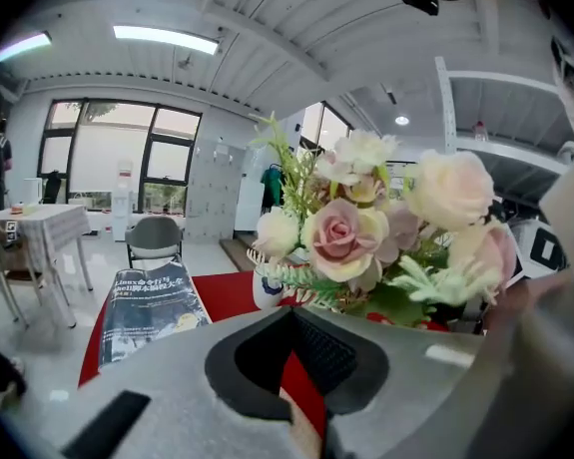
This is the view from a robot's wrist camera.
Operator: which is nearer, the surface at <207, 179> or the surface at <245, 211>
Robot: The closer one is the surface at <207, 179>.
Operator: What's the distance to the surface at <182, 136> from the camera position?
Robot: 246 cm from the camera.
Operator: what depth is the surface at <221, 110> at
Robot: Around 257 cm.
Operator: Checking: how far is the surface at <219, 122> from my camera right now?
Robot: Close to 264 cm.
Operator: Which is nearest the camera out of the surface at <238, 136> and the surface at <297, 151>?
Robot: The nearer one is the surface at <238, 136>.
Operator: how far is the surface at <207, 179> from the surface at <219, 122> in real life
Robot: Looks like 135 cm.
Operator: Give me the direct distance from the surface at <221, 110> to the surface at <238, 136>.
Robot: My estimate is 68 cm.
